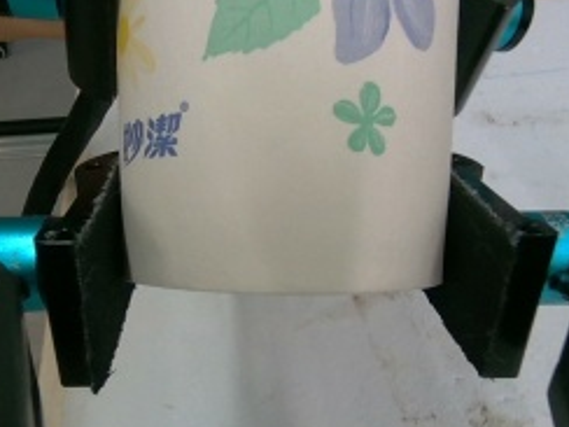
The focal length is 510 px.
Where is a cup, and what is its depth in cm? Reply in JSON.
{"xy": [285, 43], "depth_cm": 7.4}
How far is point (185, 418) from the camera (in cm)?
21.1
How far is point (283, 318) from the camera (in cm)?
24.4
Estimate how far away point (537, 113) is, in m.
0.36
